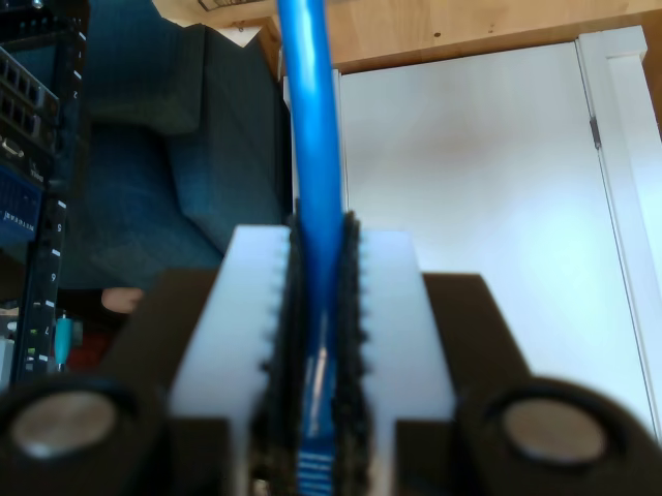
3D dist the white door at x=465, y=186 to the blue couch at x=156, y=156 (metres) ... 0.99
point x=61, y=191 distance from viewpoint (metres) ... 0.54
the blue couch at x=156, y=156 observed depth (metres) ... 1.21
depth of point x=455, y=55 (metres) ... 2.05
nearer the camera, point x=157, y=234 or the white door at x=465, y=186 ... point x=157, y=234
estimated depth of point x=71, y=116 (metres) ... 0.57
